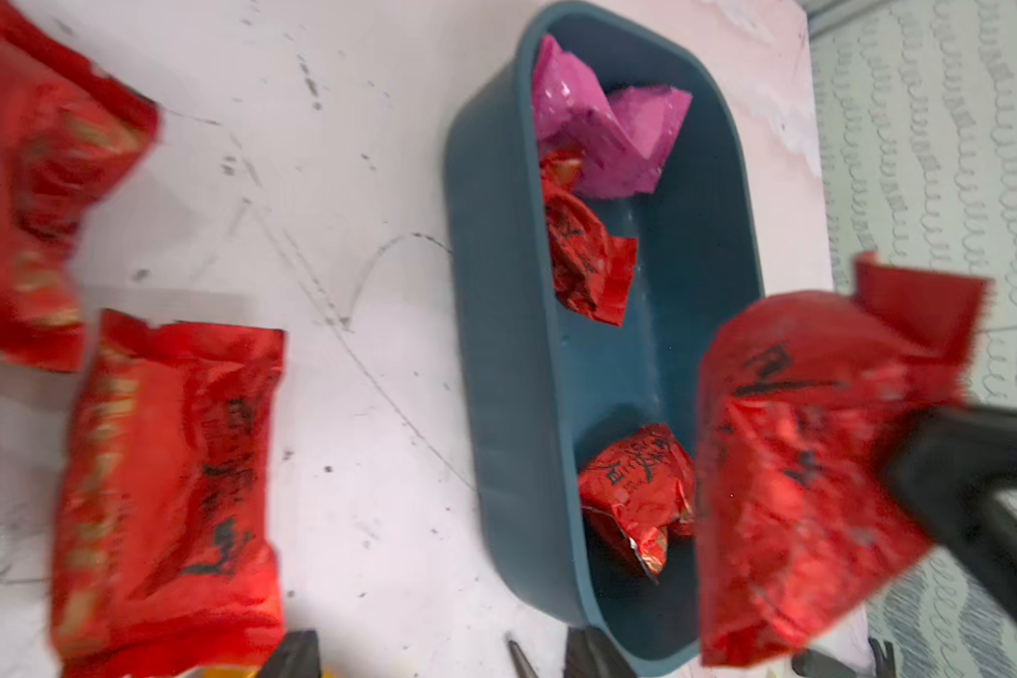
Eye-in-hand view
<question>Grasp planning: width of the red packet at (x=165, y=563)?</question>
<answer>2.0 inches.</answer>
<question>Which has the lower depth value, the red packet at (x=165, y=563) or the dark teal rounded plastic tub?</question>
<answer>The red packet.</answer>
